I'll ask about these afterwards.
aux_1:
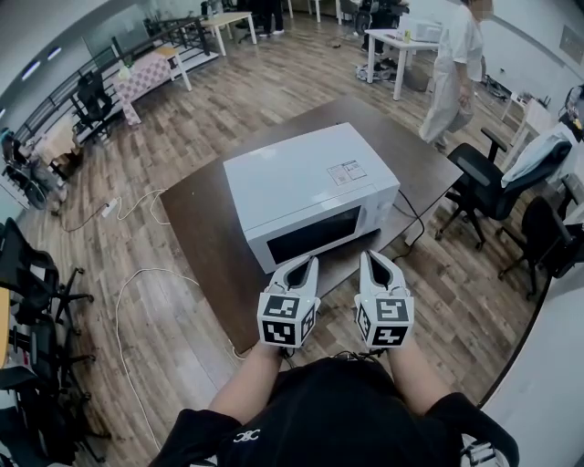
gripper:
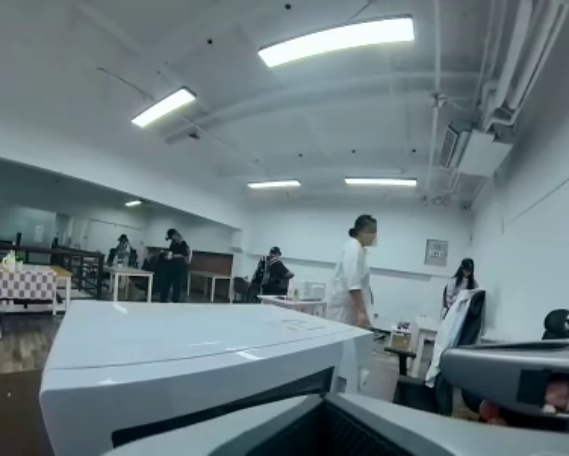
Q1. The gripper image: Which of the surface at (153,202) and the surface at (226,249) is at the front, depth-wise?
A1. The surface at (153,202).

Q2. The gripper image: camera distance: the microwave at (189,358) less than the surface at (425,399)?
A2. Yes.

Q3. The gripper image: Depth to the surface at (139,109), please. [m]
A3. Approximately 3.76 metres.

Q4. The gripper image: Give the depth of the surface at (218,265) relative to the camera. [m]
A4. Approximately 5.92 metres.

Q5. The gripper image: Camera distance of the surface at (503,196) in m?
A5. Approximately 2.55 metres.

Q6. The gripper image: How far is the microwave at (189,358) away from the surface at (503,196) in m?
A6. Approximately 4.06 metres.

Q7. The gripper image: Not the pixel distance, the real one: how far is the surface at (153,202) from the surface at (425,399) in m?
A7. Approximately 5.45 metres.

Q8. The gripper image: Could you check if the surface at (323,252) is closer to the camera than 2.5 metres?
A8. No.

